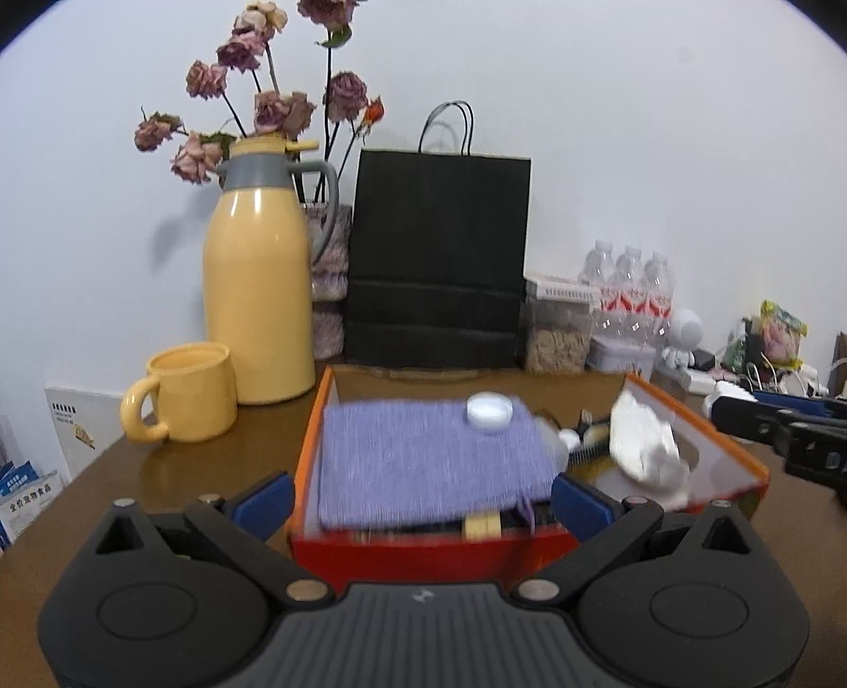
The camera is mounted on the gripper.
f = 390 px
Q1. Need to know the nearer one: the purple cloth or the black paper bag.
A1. purple cloth

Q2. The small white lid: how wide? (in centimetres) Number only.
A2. 3.1

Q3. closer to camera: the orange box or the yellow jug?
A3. orange box

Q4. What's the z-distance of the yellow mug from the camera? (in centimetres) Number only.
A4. 32.8

